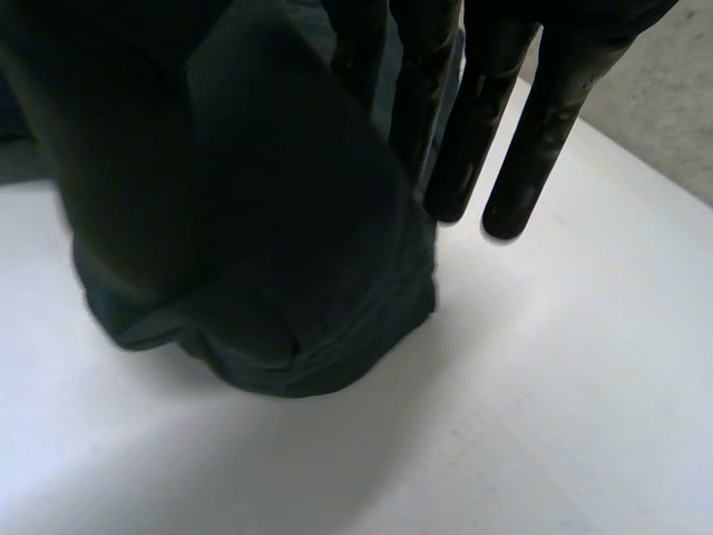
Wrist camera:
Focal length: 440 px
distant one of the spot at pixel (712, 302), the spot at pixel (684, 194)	the spot at pixel (684, 194)
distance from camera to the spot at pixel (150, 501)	0.118 metres
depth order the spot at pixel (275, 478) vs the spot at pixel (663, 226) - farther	the spot at pixel (663, 226)
